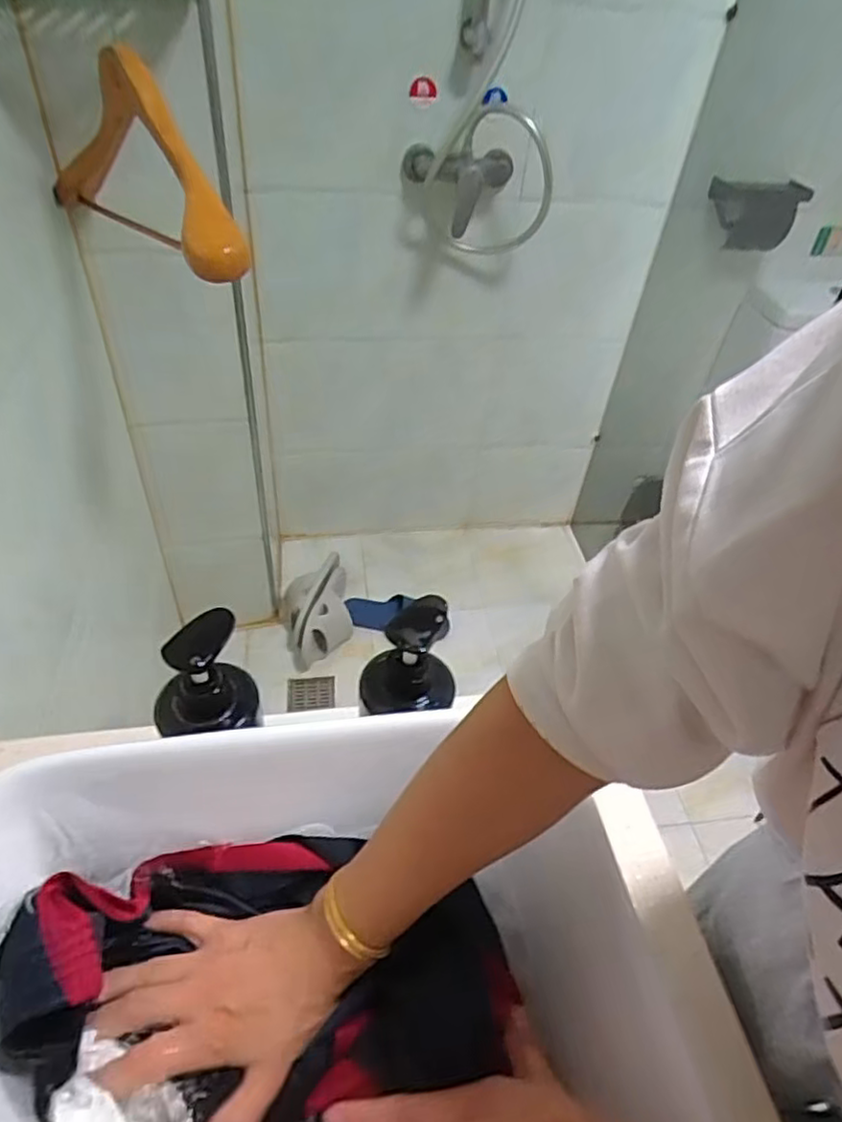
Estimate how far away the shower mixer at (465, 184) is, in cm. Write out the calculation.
Edge pixels: (406, 150), (473, 217)
True span ≈ 18.5 cm
Span in the image = √((473 − 406)² + (217 − 150)²) = 95 px
Focal length ≈ 660 px
Depth = focal length × true span / span in the image = 660 × 18.5 / 95 = 128.5 cm
